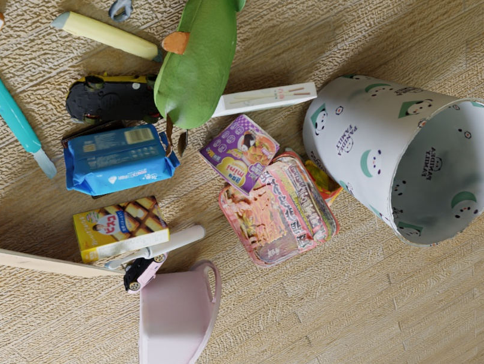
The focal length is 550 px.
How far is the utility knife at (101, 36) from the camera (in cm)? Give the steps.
Edges: (52, 21), (163, 57)
Physical size across the line of sight ≈ 15.8 cm
Apparent size = √((163 − 52)² + (57 − 21)²) = 117 px
Distance = focal length × physical size ÷ apparent size = 550 × 15.8 ÷ 117 = 74.3 cm
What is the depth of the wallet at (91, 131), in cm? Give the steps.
Edges: (122, 121), (66, 186)
Physical size across the line of sight ≈ 13.2 cm
Apparent size = √((122 − 66)² + (186 − 121)²) = 86 px
Distance = focal length × physical size ÷ apparent size = 550 × 13.2 ÷ 86 = 84.4 cm
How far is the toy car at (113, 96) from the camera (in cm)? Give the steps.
Edges: (65, 100), (153, 99)
Physical size across the line of sight ≈ 12.6 cm
Apparent size = √((153 − 65)² + (100 − 99)²) = 88 px
Distance = focal length × physical size ÷ apparent size = 550 × 12.6 ÷ 88 = 78.8 cm
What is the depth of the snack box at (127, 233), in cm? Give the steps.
Edges: (77, 239), (163, 217)
Physical size across the line of sight ≈ 14.4 cm
Apparent size = √((163 − 77)² + (239 − 217)²) = 89 px
Distance = focal length × physical size ÷ apparent size = 550 × 14.4 ÷ 89 = 89.0 cm
